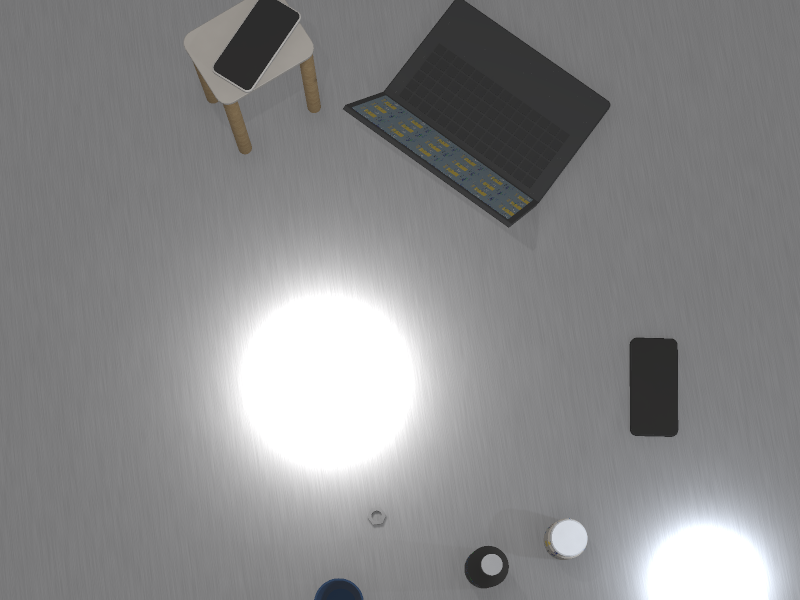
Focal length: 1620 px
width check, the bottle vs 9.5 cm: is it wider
No.
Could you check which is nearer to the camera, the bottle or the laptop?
The bottle.
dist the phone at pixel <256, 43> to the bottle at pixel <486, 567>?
About 83 cm.
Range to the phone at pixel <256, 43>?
About 238 cm.
